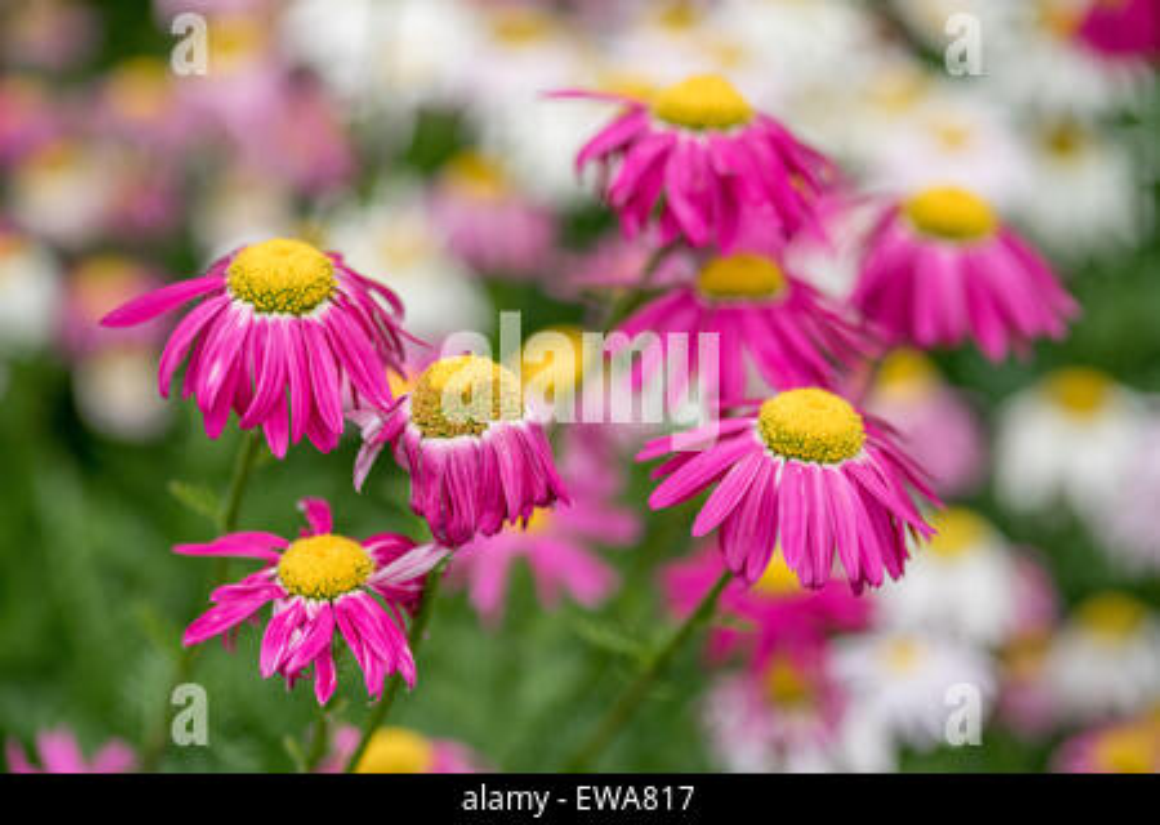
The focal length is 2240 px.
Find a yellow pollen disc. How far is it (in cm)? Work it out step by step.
Pixel: (465, 398)
Opposite edges: (411, 406), (519, 388)
Apparent span = sqrt((519 - 411)**2 + (406 - 388)**2) = 109 px
Actual span ~ 1.8 cm
Distance from the camera = focal length * actual span / apparent span = 2240 * 1.8 / 109 = 37.0 cm
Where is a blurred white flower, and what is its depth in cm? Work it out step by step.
Pixel: (911, 681)
Opposite edges: (836, 666), (993, 694)
Apparent span = sqrt((993 - 836)**2 + (694 - 666)**2) = 159 px
Actual span ~ 4.5 cm
Distance from the camera = focal length * actual span / apparent span = 2240 * 4.5 / 159 = 63.4 cm
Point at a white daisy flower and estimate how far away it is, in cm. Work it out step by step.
Pixel: (792, 723)
Opposite edges: (705, 705), (893, 743)
Apparent span = sqrt((893 - 705)**2 + (743 - 705)**2) = 192 px
Actual span ~ 4.9 cm
Distance from the camera = focal length * actual span / apparent span = 2240 * 4.9 / 192 = 57.2 cm
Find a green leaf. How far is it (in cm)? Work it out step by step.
Pixel: (609, 638)
Opposite edges: (573, 622), (648, 653)
Apparent span = sqrt((648 - 573)**2 + (653 - 622)**2) = 81 px
Actual span ~ 1.6 cm
Distance from the camera = focal length * actual span / apparent span = 2240 * 1.6 / 81 = 44.2 cm
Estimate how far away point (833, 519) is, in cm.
37.9
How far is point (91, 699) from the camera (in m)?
0.61
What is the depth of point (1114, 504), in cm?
73.5
